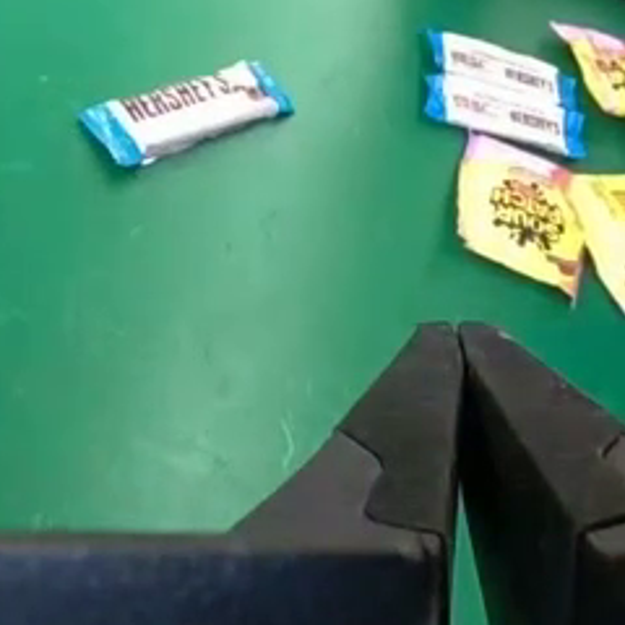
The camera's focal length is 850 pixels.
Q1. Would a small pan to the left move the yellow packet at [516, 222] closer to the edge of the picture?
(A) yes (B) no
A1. A

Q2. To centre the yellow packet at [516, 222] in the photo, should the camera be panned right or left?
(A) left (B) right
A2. B

